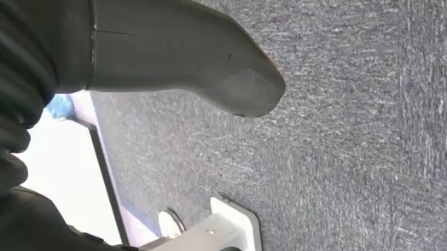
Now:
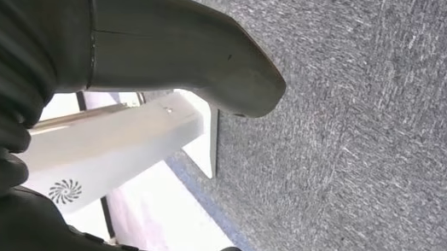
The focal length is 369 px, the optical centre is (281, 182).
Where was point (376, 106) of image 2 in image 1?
[422, 177]
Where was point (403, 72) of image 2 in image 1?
[441, 137]
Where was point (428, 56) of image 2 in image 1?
out of view
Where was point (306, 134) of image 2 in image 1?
[354, 224]
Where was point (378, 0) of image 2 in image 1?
[395, 79]
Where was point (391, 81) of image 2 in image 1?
[431, 148]
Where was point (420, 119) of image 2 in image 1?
out of view
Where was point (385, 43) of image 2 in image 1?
[413, 115]
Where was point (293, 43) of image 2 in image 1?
[320, 140]
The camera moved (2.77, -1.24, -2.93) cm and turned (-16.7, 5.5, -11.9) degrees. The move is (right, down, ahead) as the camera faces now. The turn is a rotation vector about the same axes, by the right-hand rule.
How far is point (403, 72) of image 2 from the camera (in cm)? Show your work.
Same point in image 1: (441, 137)
Lens distortion: small
With the camera's turn undone = (441, 137) rotated by (16.7, -5.5, 11.9) degrees = (427, 58)
Parallax in x = 427 - 403 = 24 px
Pixels from centre = 427 - 281 = 146 px
Depth = (focal length × move right - pixels from centre × move ahead) / parallax = (369 × 2.77 - 146 × (-2.93)) / 24 = (1022.13 - (-427.78)) / 24 = 1449.91 / 24 = 60.4 cm
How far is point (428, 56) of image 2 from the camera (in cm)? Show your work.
Same point in image 1: out of view, so can't triangulate
Estimated depth ≈ 55.8 cm
